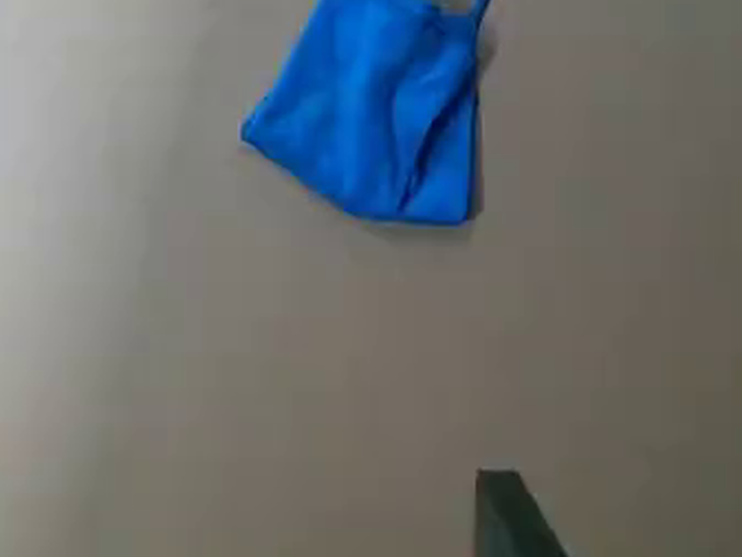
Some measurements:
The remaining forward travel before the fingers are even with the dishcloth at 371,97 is 42.2 cm.
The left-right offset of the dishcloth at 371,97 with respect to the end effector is 7.0 cm right.
